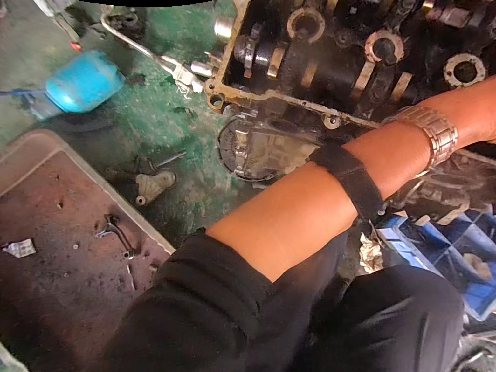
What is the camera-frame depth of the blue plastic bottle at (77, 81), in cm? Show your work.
Edges: (38, 118), (113, 62)
Physical size parallel to the image plane ≈ 30.3 cm
Size in the image = sqrt((113 - 38)^2 + (118 - 62)^2) = 94 px
Focal length ≈ 220 px
Depth = focal length * physical size / size in the image = 220 * 30.3 / 94 = 70.9 cm
